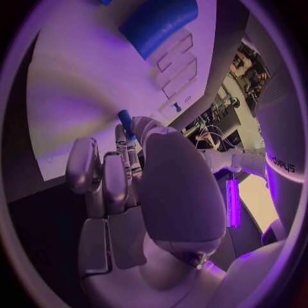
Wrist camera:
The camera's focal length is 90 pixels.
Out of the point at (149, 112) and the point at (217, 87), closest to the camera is the point at (149, 112).
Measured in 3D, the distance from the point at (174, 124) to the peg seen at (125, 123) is 311 mm.
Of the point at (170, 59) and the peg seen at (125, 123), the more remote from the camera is the peg seen at (125, 123).
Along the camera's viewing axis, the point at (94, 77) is 62 mm out.
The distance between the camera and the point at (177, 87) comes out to 130 mm.
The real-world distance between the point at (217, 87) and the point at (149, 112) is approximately 379 mm.
